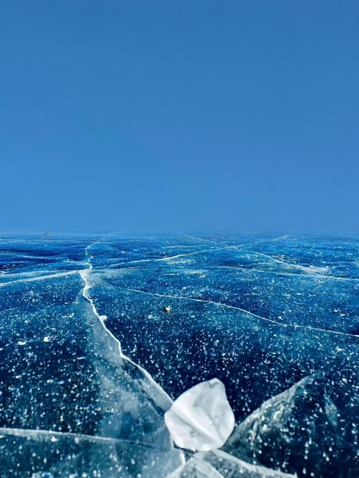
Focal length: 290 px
From the camera, how far is the broken ice fragment near [201, 417]? Measure in centimeters.
Answer: 100.9 cm
If I'm looking through this camera, how far away is the point at [294, 410]? Measure in centimeters.
Answer: 107.2 cm
So how far away from us is the point at [12, 387] in this picture? Measure in centimeters.
Answer: 118.7 cm
How far are the broken ice fragment near [201, 417] and the point at [294, 410] from each other? Measure in centimeters.
Answer: 36.0 cm
I'd like to know the distance between the point at [211, 408] and the point at [130, 391]. Measure in centimeters.
Answer: 33.7 cm
What's the distance from my viewpoint to the point at [130, 391]? Measure in centimeters.
Answer: 116.5 cm
